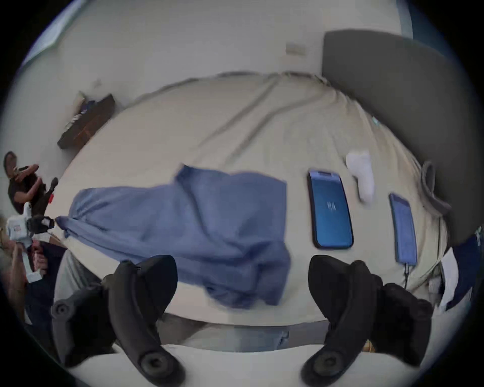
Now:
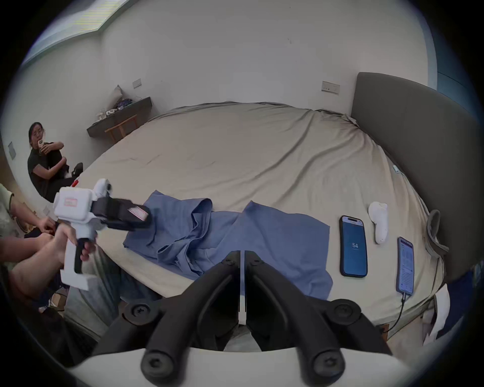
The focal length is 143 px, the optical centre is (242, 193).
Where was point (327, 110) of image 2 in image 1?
[295, 72]
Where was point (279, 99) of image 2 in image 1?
[241, 68]
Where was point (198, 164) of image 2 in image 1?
[146, 144]
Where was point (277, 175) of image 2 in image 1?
[227, 137]
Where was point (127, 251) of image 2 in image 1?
[88, 249]
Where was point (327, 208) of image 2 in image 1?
[289, 163]
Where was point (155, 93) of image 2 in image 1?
[116, 88]
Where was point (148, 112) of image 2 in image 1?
[113, 109]
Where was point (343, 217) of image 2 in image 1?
[311, 171]
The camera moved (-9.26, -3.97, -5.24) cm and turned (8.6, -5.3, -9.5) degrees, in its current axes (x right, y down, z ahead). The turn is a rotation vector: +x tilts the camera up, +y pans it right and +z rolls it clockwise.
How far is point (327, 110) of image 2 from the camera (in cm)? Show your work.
Same point in image 1: (295, 72)
Lens distortion: too large to triangulate
Depth by eye ≈ 107.4 cm
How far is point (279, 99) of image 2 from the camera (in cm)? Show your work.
Same point in image 1: (241, 68)
Lens distortion: too large to triangulate
Depth by eye ≈ 115.6 cm
